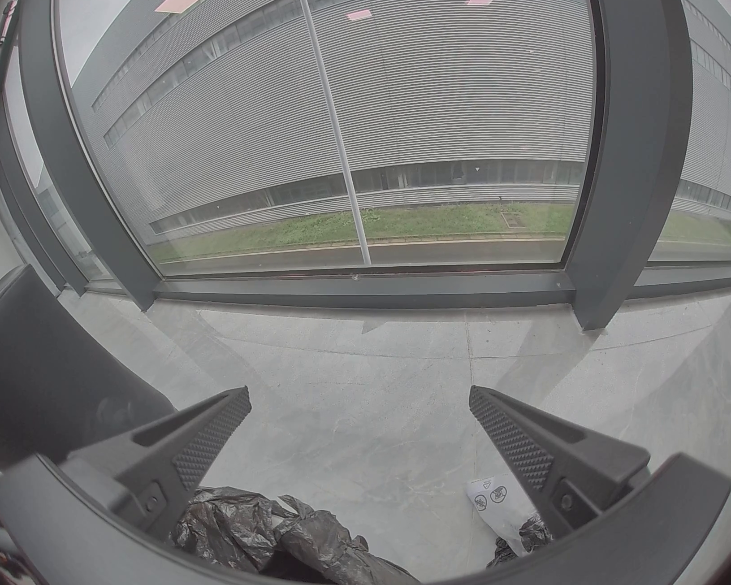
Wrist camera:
**Is the point at (401, 71) or is the point at (555, 214) the farther one from the camera?**
The point at (555, 214)

**How far back from the lens is the point at (502, 144), in inches?**
13 inches

**Report the depth value at the point at (241, 378). Use inches.**
18 inches

**I'm trying to figure out if the point at (333, 258) or the point at (333, 209) is closer to the camera. Which?**
The point at (333, 209)

**What's the range from the camera to the point at (188, 363), in inches?**
20 inches

**How far off is the point at (555, 214) from the point at (188, 363), in inches?**
37 inches

